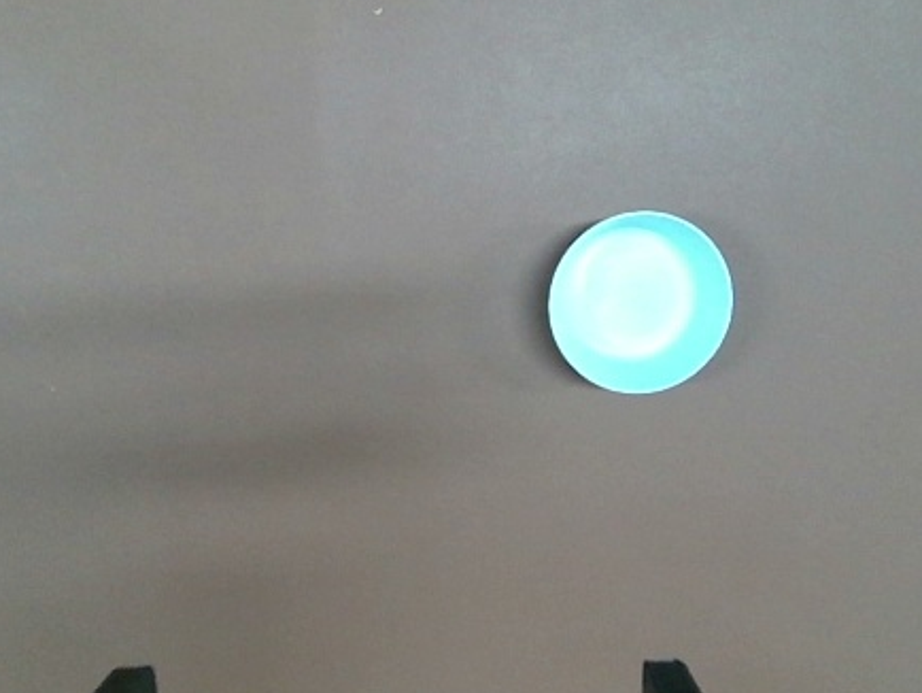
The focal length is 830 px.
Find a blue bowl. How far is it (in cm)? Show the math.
Position in the image: (642, 290)
Endpoints: (549, 301), (731, 301)
Apparent size = 731 - 549 = 182 px
Real size: about 12.4 cm
Distance = focal length * real size / apparent size = 830 * 12.4 / 182 = 56.5 cm
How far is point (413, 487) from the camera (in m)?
0.616
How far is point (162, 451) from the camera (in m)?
0.614
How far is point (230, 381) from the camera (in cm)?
59.9
